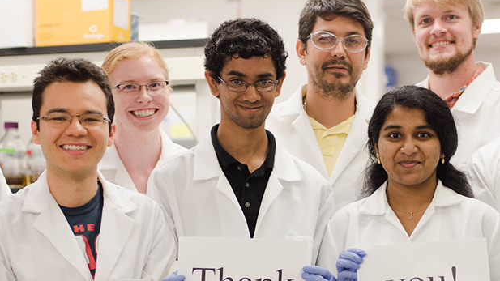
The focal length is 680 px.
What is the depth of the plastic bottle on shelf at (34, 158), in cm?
373.4
